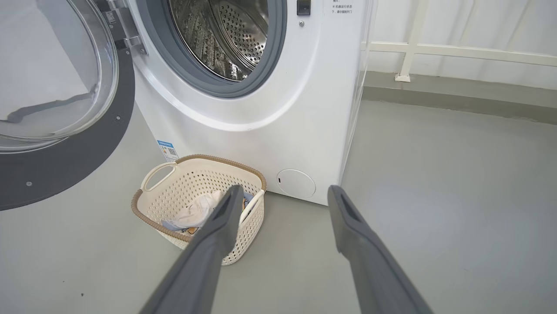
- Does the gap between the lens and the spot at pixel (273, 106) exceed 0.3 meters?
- yes
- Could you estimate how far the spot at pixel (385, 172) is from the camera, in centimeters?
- I'd estimate 67.5 centimeters.
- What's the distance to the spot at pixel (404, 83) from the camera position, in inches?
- The spot at pixel (404, 83) sits about 40.6 inches away.
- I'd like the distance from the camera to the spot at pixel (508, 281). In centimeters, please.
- Looks like 40.2 centimeters.
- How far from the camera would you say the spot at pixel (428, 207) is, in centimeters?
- Somewhere near 56.0 centimeters.
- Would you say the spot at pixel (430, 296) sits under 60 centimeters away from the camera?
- yes
